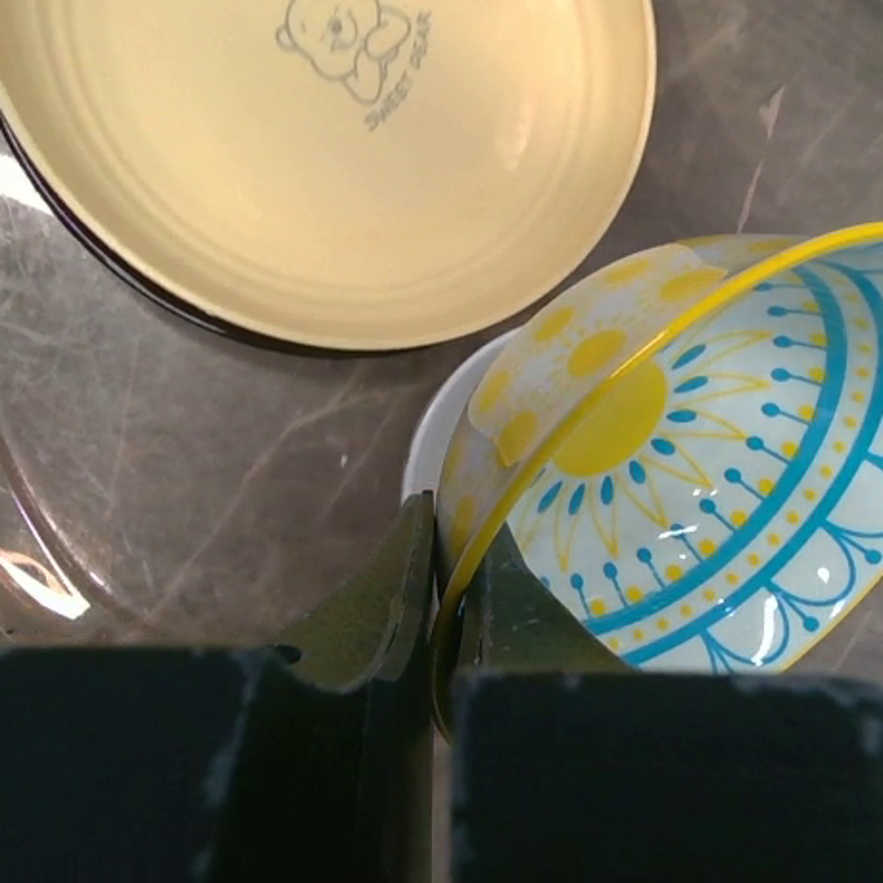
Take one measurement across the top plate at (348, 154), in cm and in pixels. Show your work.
Physical span ≈ 17.9 cm
Edges: (27, 155), (640, 155)
Span in the image = 640 − 27 = 613 px
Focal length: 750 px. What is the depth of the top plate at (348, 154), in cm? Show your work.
Distance from the camera = focal length × physical span / span in the image = 750 × 17.9 / 613 = 21.9 cm
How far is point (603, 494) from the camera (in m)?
0.179
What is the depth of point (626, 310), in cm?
10.6
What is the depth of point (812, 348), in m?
0.161
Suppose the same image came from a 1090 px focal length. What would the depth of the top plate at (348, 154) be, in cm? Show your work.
Distance from the camera = focal length × physical span / span in the image = 1090 × 17.9 / 613 = 31.8 cm
